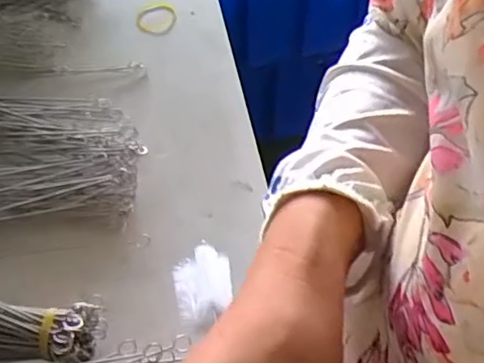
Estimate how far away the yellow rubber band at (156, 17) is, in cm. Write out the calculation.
Edges: (135, 19), (176, 19)
Real span ≈ 3.7 cm
Span in the image = 176 − 135 = 41 px
Focal length ≈ 590 px
Depth = focal length × real span / span in the image = 590 × 3.7 / 41 = 53.2 cm
